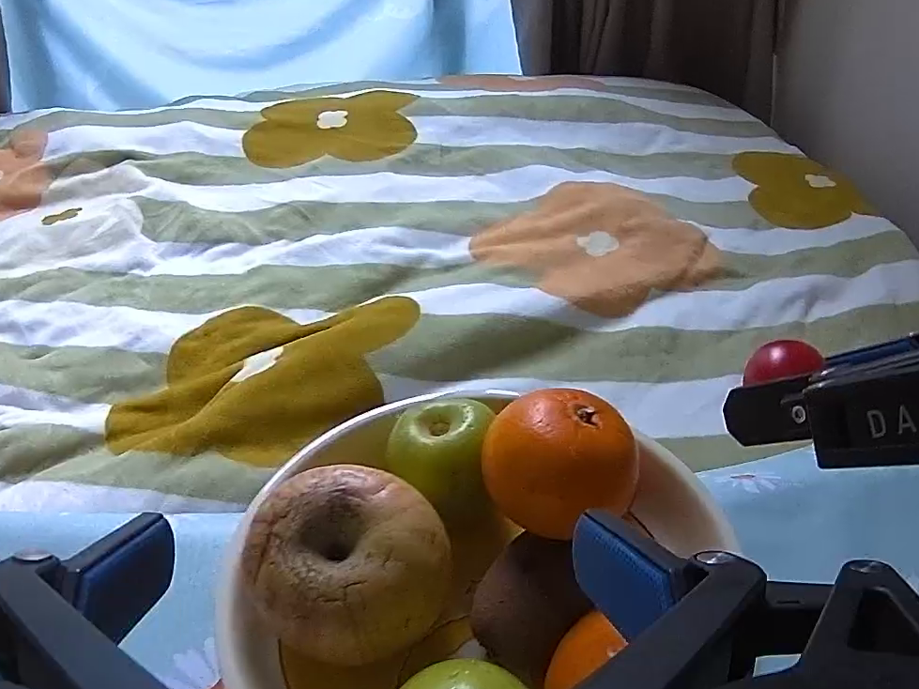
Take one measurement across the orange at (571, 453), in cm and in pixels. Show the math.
Real size ≈ 5.5 cm
Edges: (491, 495), (628, 425)
Apparent size = √((628 − 491)² + (495 − 425)²) = 154 px
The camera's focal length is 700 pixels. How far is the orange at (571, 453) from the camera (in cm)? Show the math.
Depth = focal length × real size ÷ apparent size = 700 × 5.5 ÷ 154 = 25.0 cm
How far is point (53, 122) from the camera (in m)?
1.110
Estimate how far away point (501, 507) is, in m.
0.240
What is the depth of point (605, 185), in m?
0.867
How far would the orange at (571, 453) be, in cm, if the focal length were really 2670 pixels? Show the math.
Depth = focal length × real size ÷ apparent size = 2670 × 5.5 ÷ 154 = 95.4 cm
